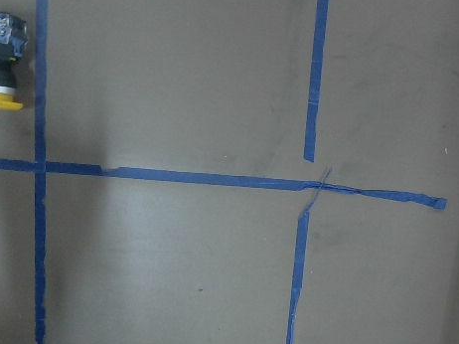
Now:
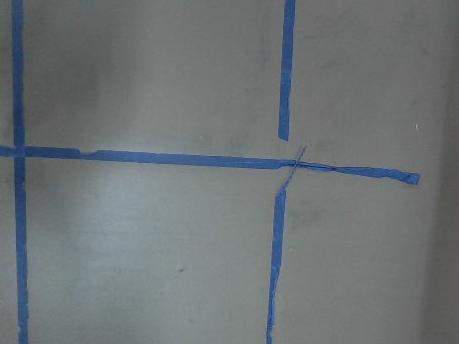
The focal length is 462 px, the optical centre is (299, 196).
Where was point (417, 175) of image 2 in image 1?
[444, 200]
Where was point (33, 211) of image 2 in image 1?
[52, 227]
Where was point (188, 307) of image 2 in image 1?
[206, 327]
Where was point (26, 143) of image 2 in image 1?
[47, 158]
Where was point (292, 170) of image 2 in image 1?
[316, 192]
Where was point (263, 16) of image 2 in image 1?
[292, 34]
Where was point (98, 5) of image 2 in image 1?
[124, 19]
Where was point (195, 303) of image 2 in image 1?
[213, 323]
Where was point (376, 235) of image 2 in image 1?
[399, 259]
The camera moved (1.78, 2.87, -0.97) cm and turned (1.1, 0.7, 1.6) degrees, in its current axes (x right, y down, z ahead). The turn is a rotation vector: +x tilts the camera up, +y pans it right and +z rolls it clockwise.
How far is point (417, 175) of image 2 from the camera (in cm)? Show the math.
In image 1: (444, 200)
Lens distortion: small
With the camera's turn undone = (444, 200) rotated by (-1.1, -0.7, -1.6) degrees = (438, 205)
Shift in y = 205 - 175 = 30 px
Pixels from centre = 205 - 196 = 9 px
Depth = (focal length * move down - pixels from centre * move ahead) / shift = (462 * 2.87 - 9 * (-0.97)) / 30 = (1325.94 - (-8.73)) / 30 = 1334.67 / 30 = 44.5 cm
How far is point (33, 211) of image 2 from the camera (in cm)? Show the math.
In image 1: (52, 227)
Lens distortion: small
With the camera's turn undone = (52, 227) rotated by (-1.1, -0.7, -1.6) degrees = (45, 243)
Shift in y = 243 - 211 = 32 px
Pixels from centre = 243 - 196 = 47 px
Depth = (focal length * move down - pixels from centre * move ahead) / shift = (462 * 2.87 - 47 * (-0.97)) / 32 = (1325.94 - (-45.59)) / 32 = 1371.53 / 32 = 42.9 cm
